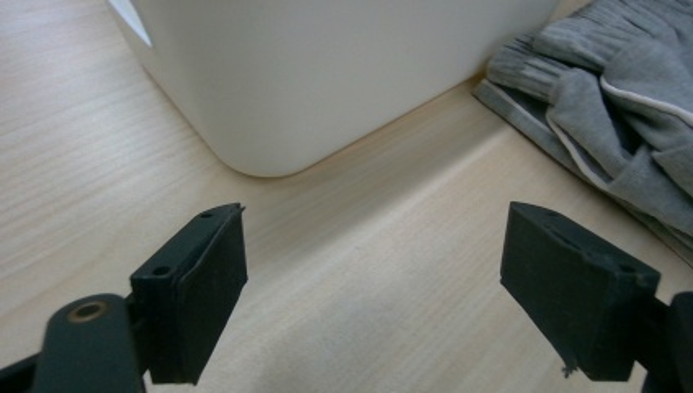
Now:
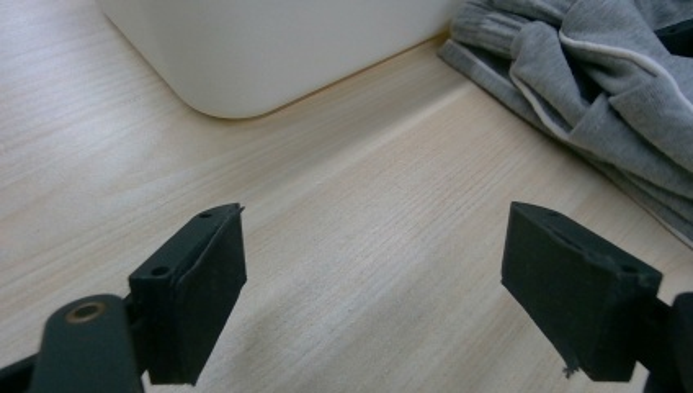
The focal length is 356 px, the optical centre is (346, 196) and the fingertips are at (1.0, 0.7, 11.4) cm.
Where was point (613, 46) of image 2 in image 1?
[659, 100]
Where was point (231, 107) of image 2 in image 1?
[266, 164]
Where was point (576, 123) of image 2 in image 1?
[616, 175]
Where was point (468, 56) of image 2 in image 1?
[504, 98]
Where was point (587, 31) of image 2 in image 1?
[631, 80]
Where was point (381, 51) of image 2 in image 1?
[420, 98]
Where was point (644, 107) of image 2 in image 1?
[690, 166]
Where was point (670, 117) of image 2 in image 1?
out of view
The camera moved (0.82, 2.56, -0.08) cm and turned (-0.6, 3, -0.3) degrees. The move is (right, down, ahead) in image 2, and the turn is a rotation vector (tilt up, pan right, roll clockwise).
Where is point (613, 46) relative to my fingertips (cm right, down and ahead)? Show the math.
Same point in image 1: (659, 100)
Lens distortion: small
Corrected for the turn = (659, 100) rotated by (0.6, -3, 0.3) degrees = (629, 102)
Disparity in y = 102 - 46 = 56 px
Pixels from centre = 102 - 196 = -94 px
Depth = (focal length * move down - pixels from centre * move ahead) / disparity = (356 * 2.56 - (-94) * (-0.08)) / 56 = (911.36 - 7.52) / 56 = 903.84 / 56 = 16.1 cm
Right of the camera: about 12.2 cm
Down from the camera: about -6.9 cm
From the fingertips = (right, down, depth) - fingertips = (12.2, -6.9, 16.1) - (1.0, 0.7, 11.4) = (11.2, -7.6, 4.7) cm
Between the fingers? no
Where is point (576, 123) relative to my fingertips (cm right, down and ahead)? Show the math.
Same point in image 1: (616, 175)
Lens distortion: small
Corrected for the turn = (616, 175) rotated by (0.6, -3, 0.3) degrees = (588, 173)
Disparity in y = 173 - 123 = 50 px
Pixels from centre = 173 - 196 = -23 px
Depth = (focal length * move down - pixels from centre * move ahead) / disparity = (356 * 2.56 - (-23) * (-0.08)) / 50 = (911.36 - 1.84) / 50 = 909.52 / 50 = 18.2 cm
Right of the camera: about 11.9 cm
Down from the camera: about -3.8 cm
From the fingertips = (right, down, depth) - fingertips = (11.9, -3.8, 18.2) - (1.0, 0.7, 11.4) = (10.9, -4.5, 6.8) cm
Between the fingers? no
